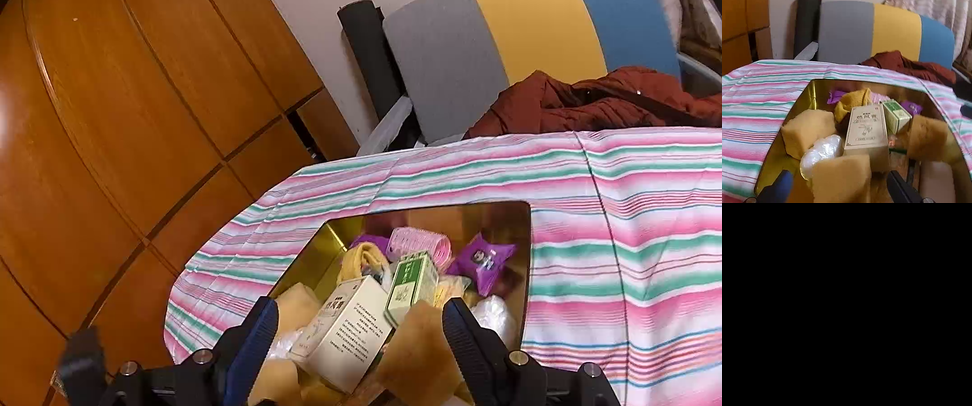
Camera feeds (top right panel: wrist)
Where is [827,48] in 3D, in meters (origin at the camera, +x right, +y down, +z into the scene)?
(-0.131, -0.393, 0.997)

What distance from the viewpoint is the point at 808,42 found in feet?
3.439

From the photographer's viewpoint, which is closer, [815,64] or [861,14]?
[815,64]

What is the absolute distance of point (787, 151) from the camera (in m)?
0.191

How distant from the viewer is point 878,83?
0.325 meters

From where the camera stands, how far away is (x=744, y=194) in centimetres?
13.4

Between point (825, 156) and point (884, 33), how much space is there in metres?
1.016

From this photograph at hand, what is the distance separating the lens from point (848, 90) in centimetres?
33.2

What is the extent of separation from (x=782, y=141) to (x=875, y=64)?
561 millimetres

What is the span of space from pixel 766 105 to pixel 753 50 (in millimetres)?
873

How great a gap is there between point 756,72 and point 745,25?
590mm

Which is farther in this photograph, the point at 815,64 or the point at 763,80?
the point at 815,64

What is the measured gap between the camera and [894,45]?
3.216 feet

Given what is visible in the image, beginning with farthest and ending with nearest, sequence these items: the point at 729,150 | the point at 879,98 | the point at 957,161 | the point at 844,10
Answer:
the point at 844,10 → the point at 879,98 → the point at 729,150 → the point at 957,161

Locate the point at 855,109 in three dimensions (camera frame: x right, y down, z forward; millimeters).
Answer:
(14, 12, 232)

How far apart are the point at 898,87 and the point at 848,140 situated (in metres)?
0.211

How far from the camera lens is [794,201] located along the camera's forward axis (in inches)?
5.64

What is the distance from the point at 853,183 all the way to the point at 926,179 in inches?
4.47

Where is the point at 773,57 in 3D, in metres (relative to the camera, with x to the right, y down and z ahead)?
(-0.720, -0.475, 1.275)

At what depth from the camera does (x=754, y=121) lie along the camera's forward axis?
0.869ft

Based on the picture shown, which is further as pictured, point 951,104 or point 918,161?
point 951,104

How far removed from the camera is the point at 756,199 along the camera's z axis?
2.27 inches

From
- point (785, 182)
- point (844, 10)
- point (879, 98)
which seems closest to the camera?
point (785, 182)
